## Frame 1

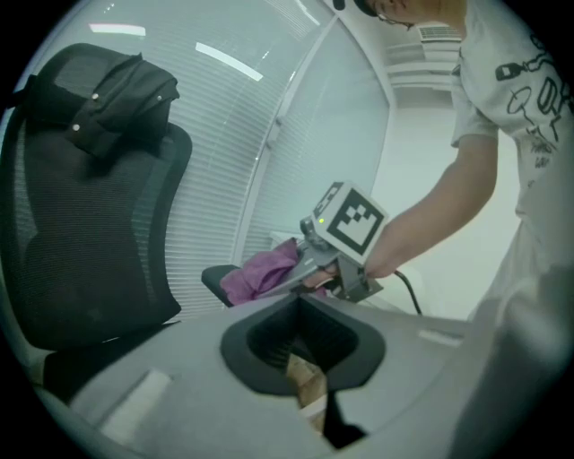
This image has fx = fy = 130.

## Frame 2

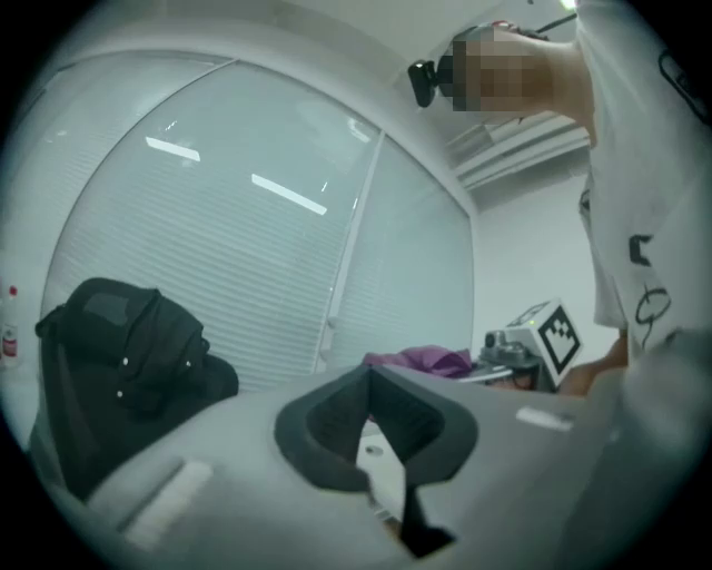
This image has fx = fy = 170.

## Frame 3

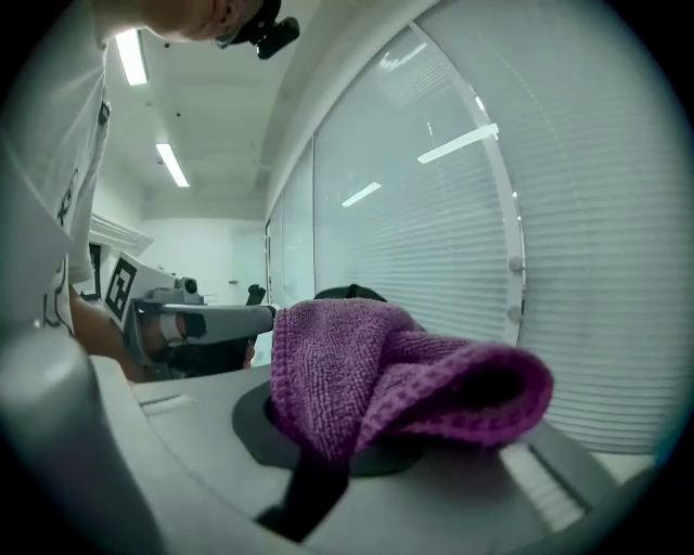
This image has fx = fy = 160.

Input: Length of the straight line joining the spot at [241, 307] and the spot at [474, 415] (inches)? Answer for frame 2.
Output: 21.6 in
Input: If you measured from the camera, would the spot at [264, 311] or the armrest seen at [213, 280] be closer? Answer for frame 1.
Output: The spot at [264, 311]
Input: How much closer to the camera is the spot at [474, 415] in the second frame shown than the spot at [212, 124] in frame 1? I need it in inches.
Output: 11.4 in
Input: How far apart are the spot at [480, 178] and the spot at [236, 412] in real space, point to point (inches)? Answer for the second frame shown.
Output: 79.4 in
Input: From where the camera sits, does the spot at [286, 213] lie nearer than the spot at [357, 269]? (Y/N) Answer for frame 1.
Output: N
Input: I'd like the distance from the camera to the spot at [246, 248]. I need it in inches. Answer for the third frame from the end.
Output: 21.9 in
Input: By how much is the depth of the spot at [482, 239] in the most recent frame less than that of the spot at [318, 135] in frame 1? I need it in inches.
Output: 10.3 in
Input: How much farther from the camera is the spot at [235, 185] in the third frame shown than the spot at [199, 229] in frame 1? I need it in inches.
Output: 118.2 in
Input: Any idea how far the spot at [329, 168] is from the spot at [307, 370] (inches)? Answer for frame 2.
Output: 31.9 in
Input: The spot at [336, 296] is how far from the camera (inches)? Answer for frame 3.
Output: 24.7 in
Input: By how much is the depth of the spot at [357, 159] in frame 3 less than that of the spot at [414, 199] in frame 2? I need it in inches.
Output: 7.8 in
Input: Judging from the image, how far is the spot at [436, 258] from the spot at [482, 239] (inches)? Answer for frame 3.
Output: 5.7 in
